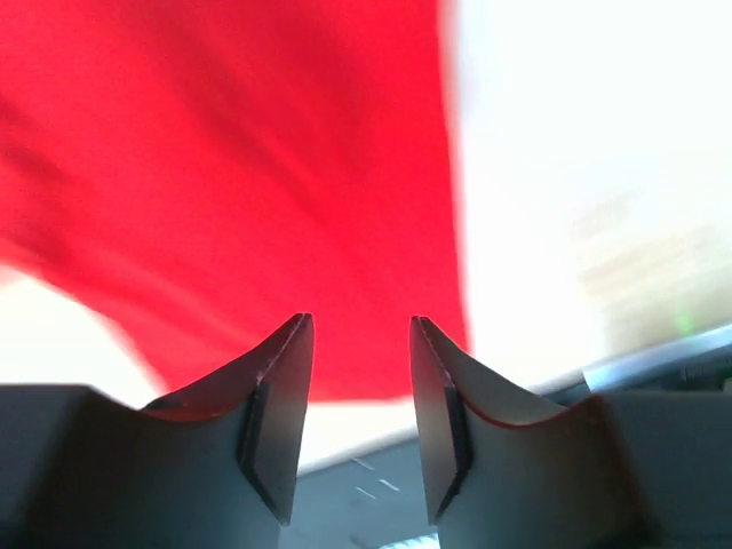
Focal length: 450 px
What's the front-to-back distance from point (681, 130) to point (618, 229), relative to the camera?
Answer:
0.022 m
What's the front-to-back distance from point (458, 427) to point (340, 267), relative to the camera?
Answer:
0.108 m
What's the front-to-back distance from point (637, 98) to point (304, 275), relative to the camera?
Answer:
0.044 m
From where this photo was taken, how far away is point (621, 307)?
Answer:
0.188 m
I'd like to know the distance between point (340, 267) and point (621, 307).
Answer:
0.120 m
